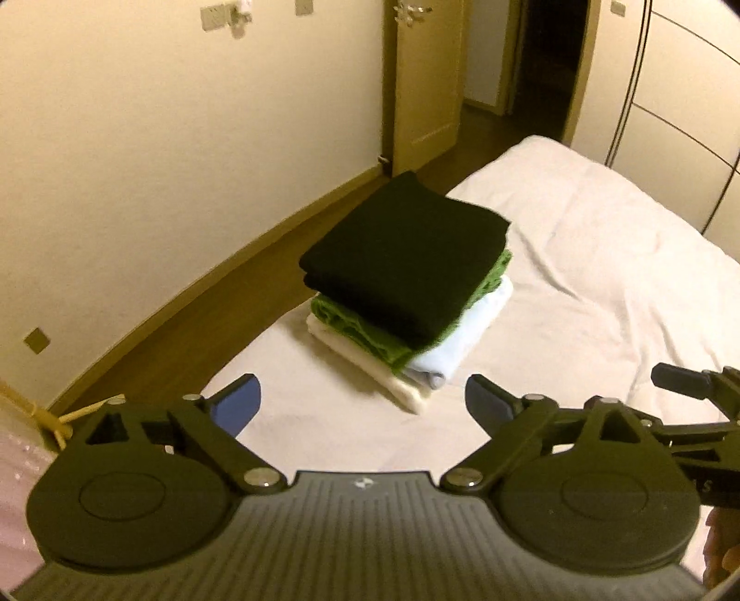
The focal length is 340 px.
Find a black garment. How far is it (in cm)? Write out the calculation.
Pixel: (407, 259)
Edge pixels: (346, 217), (473, 292)
Size in the image = √((473 − 346)² + (292 − 217)²) = 147 px
Real size ≈ 21.0 cm
Distance from the camera = focal length × real size ÷ size in the image = 340 × 21.0 ÷ 147 = 48.6 cm
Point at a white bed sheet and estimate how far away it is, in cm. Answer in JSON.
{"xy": [620, 289], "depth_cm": 60.9}
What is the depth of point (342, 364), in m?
0.518
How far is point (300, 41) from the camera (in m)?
1.114
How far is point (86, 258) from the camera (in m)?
0.894
